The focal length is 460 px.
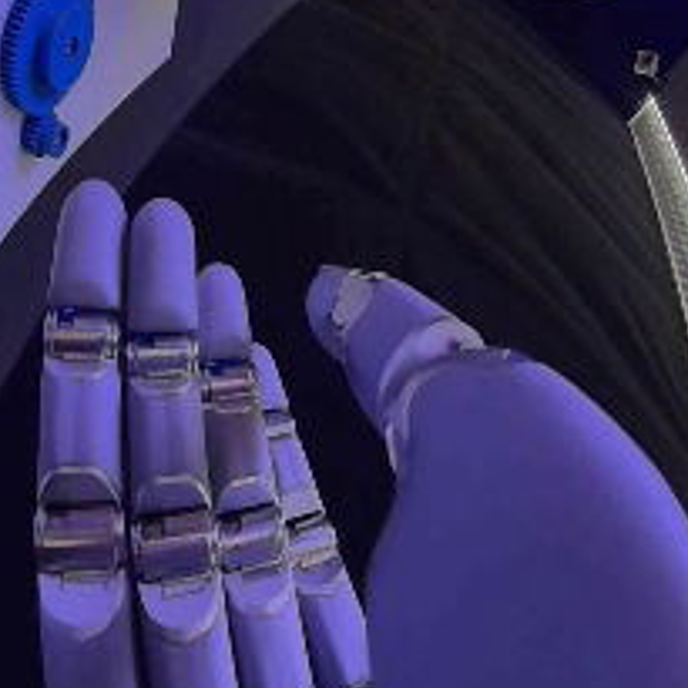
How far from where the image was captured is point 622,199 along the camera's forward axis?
188.8 cm

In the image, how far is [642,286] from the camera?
1.593 m

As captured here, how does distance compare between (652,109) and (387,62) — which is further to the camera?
(652,109)

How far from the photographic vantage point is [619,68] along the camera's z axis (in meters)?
2.418

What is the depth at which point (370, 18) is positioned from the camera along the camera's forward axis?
1283 millimetres

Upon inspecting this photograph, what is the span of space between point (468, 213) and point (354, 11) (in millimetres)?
634

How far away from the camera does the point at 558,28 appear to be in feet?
7.871

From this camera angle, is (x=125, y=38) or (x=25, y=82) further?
(x=125, y=38)

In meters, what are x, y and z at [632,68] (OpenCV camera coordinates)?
(1.794, -1.508, 2.391)

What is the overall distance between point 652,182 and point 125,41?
9.358 ft

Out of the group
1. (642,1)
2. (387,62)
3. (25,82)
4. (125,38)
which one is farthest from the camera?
(642,1)

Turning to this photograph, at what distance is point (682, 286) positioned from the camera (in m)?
1.821

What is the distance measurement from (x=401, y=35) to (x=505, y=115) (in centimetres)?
43.7

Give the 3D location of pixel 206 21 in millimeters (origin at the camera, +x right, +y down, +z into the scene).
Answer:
(-139, -259, 409)

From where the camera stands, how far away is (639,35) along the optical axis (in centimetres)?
226.9

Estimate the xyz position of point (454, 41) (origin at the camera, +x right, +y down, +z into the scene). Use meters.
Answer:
(0.388, -0.919, 1.549)

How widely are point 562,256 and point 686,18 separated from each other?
221.9cm

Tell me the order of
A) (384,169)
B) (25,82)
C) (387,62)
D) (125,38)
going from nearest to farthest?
1. (25,82)
2. (125,38)
3. (384,169)
4. (387,62)

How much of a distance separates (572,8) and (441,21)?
1422mm

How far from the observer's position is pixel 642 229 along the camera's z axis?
1.895 m

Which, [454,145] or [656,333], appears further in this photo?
[656,333]

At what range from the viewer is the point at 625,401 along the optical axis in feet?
3.838

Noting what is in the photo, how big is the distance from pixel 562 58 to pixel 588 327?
1.937 metres
